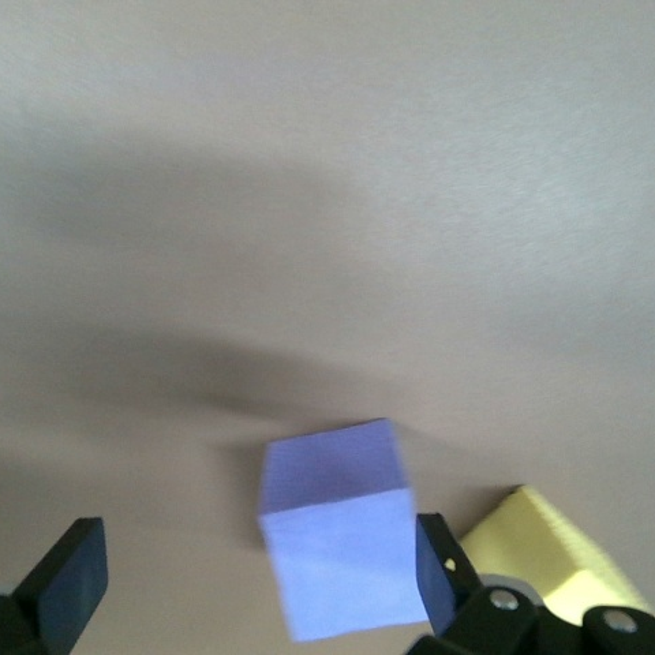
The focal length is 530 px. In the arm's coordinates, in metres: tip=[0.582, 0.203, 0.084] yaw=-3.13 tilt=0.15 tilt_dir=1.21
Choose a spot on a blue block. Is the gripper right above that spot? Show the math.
Blue block: pixel (337, 501)
Spot straight below the gripper: (282, 408)
Error right in the picture ≈ 0.025 m
Error up in the picture ≈ -0.015 m
Picture right, in the arm's axes = (cos(yaw), sin(yaw)) = (cos(-3.13), sin(-3.13)) = (-1.000, -0.012)
Picture up, in the arm's axes = (-sin(yaw), cos(yaw)) = (0.012, -1.000)
Move = error right * picture right + error up * picture up = 0.025 * (-1.000, -0.012) + (-0.015) * (0.012, -1.000) = (-0.025, 0.015) m
New position = tip + move = (0.582, 0.203) + (-0.025, 0.015) = (0.557, 0.218) m
Length of the move = sqrt((-0.025)^2 + 0.015^2) = 0.029 m
Lined up (within 0.02 m)? 0.029 >= 0.02, so no
